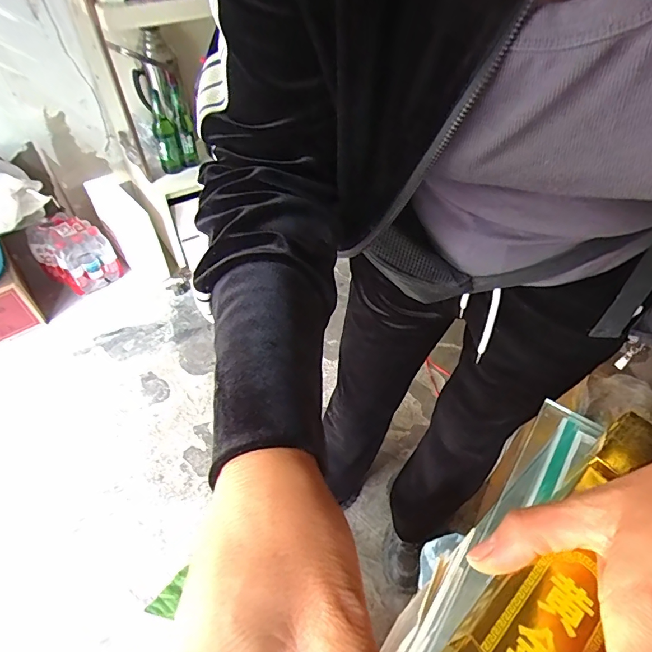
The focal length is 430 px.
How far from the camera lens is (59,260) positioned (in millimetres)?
1477

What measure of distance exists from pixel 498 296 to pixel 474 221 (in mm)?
101

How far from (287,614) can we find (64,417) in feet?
4.46

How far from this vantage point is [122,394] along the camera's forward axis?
1304 millimetres

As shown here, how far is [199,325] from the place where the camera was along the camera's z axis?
1.47 m

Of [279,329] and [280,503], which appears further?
[279,329]

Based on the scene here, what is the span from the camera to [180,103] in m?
1.25

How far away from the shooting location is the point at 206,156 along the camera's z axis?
140.7 centimetres

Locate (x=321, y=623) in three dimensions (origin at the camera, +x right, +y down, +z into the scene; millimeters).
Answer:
(-1, 93, 135)

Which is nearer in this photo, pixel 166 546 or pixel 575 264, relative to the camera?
pixel 575 264

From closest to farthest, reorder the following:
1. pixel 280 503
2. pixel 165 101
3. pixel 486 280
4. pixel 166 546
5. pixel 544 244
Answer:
pixel 280 503
pixel 544 244
pixel 486 280
pixel 166 546
pixel 165 101

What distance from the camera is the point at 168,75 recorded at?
3.976ft

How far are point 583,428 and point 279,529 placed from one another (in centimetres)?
23.2

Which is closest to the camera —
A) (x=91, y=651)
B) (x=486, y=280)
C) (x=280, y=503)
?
(x=280, y=503)

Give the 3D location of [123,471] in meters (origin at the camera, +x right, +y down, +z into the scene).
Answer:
(-0.526, 0.377, 1.127)

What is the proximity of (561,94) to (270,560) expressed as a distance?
0.775 feet

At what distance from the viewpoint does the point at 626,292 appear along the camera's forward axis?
1.403 feet

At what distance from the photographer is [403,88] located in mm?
223

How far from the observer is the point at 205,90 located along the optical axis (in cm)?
27.4

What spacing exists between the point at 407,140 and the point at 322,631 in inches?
9.12

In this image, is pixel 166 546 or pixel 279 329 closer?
pixel 279 329

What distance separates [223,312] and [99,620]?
1029 mm

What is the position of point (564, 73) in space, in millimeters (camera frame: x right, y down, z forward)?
(110, -116, 200)
